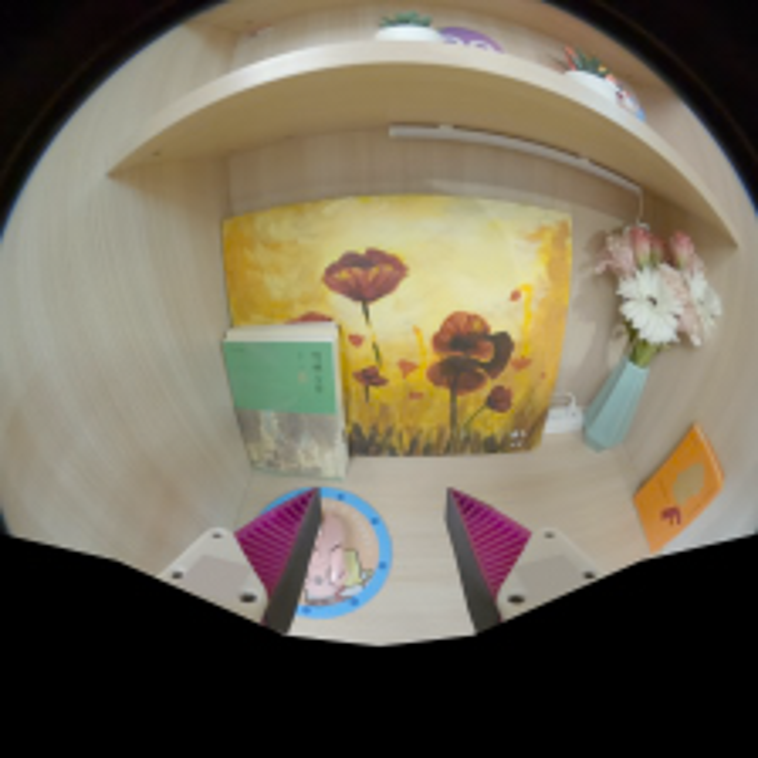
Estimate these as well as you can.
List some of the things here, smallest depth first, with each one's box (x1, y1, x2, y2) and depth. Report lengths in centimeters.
purple object: [450, 491, 531, 599], 9.7 cm
white light bar: [389, 125, 643, 196], 25.3 cm
yellow flower painting: [223, 196, 572, 457], 37.6 cm
green book: [223, 321, 349, 481], 39.1 cm
light blue vase: [585, 359, 650, 450], 39.2 cm
white power strip: [545, 393, 585, 433], 49.1 cm

